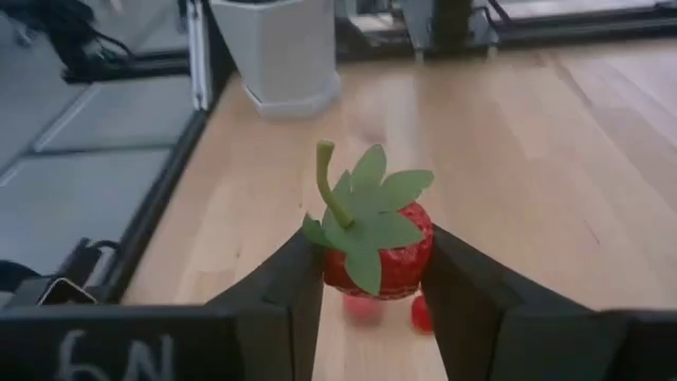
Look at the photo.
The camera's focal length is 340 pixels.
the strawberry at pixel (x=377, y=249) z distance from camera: 8 centimeters.
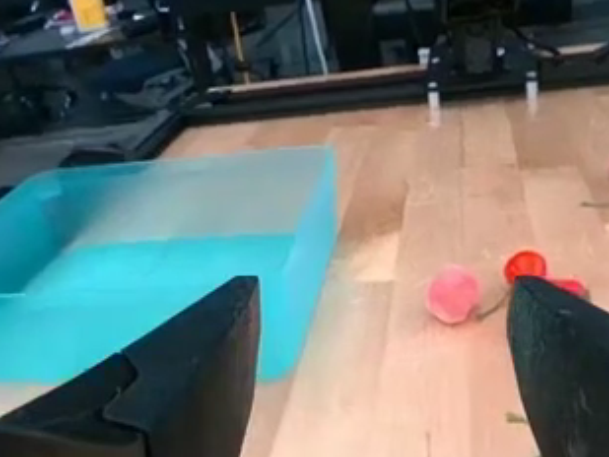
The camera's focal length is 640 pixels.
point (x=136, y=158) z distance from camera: 68 centimeters.
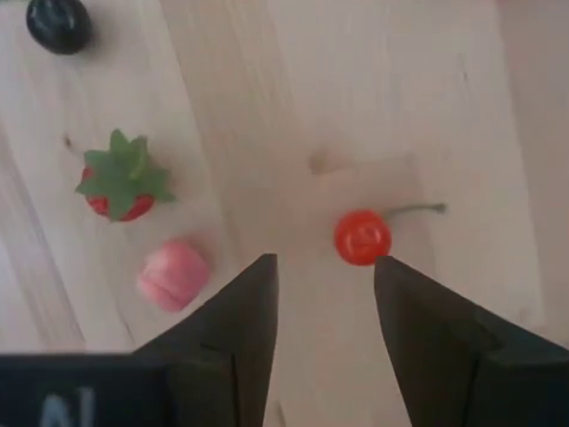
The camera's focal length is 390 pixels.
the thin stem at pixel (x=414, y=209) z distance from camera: 18 centimeters.
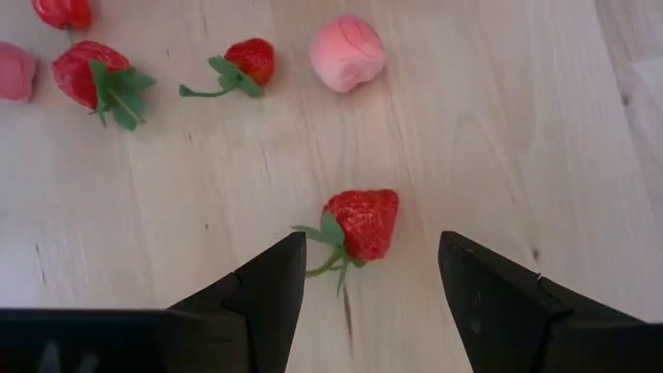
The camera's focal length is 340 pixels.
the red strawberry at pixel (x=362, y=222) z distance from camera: 13 centimeters.
